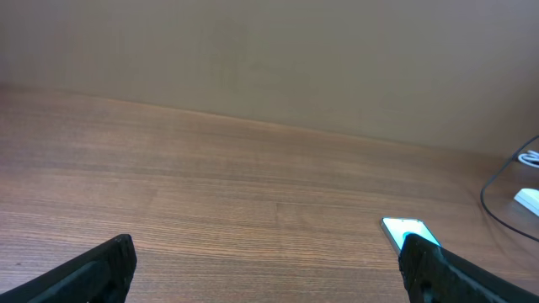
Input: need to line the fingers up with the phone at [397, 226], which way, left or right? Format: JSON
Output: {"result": "right"}
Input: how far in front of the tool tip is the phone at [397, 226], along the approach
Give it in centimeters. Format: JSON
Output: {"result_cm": 23.3}
